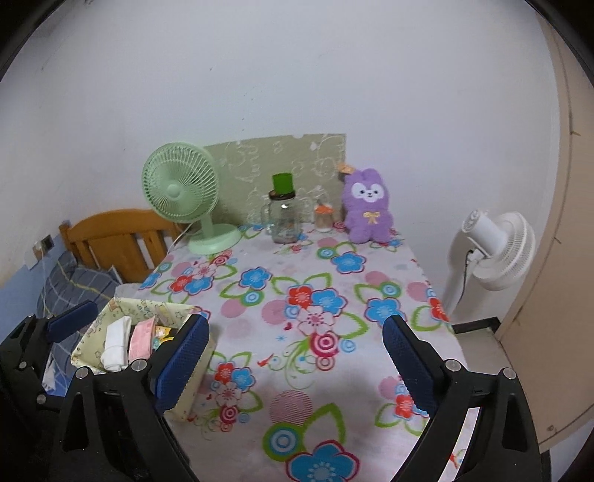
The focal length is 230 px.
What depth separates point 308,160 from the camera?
2.104ft

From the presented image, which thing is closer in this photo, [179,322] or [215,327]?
[179,322]

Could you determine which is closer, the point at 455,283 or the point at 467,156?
the point at 467,156

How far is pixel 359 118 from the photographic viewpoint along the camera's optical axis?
0.557m

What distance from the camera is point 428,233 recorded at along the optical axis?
727 millimetres

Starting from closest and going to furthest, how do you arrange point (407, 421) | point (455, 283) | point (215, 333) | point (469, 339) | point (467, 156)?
point (407, 421), point (215, 333), point (467, 156), point (455, 283), point (469, 339)

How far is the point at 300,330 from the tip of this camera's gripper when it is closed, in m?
0.263

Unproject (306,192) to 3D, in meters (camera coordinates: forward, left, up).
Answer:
(0.697, -0.035, 0.191)

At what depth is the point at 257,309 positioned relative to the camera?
0.425m

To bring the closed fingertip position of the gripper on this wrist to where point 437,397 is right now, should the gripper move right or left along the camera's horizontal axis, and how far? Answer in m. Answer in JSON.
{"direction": "right", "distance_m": 0.047}

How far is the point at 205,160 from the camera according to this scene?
461mm

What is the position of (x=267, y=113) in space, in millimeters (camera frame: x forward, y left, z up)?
(569, 81, 408)

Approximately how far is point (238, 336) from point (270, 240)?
13.44 inches

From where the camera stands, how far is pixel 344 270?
506 millimetres

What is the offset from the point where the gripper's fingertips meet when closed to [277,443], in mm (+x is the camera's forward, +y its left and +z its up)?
(82, 23, -200)

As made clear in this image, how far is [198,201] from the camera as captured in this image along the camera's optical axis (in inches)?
19.98

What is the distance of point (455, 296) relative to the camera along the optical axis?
719 millimetres

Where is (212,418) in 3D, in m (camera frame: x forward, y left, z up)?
(0.240, 0.114, -0.226)

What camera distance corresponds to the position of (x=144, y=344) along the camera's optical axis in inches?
9.68

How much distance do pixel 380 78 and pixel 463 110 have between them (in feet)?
0.990

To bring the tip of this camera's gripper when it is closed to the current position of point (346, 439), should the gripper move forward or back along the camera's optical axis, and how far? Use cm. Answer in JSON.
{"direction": "forward", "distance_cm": 7.9}

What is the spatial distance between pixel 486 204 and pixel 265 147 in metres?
0.829

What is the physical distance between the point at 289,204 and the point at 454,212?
0.598 metres

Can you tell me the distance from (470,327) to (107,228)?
1982mm

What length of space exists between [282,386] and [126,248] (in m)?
0.934

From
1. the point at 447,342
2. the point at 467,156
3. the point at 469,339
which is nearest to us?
the point at 447,342

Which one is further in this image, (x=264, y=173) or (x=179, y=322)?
(x=264, y=173)
